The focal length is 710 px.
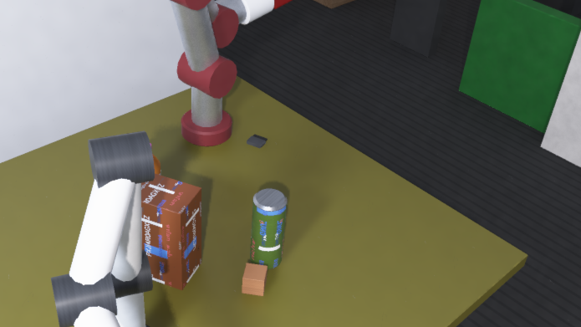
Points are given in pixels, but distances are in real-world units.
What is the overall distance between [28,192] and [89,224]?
1.979 ft

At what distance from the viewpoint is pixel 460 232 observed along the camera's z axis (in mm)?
1266

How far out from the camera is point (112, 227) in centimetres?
72.6

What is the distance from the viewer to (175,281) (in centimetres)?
110.1

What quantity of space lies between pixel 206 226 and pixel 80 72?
557 mm

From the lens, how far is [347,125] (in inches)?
109.37

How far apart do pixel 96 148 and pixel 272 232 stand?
0.443 meters

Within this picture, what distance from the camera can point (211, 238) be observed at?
47.48 inches

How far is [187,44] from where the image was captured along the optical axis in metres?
1.283

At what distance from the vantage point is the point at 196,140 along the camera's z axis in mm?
1407

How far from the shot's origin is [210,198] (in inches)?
50.78

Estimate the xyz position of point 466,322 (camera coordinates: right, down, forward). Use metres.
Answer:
(0.499, 0.452, 2.015)

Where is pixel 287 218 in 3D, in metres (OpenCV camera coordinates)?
(-0.005, 0.098, 1.262)

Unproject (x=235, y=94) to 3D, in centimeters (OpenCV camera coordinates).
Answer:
(-12.4, -15.6, 158.5)

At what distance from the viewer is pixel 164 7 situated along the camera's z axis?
5.395 feet

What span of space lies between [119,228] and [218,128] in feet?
2.266

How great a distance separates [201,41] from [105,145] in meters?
0.593
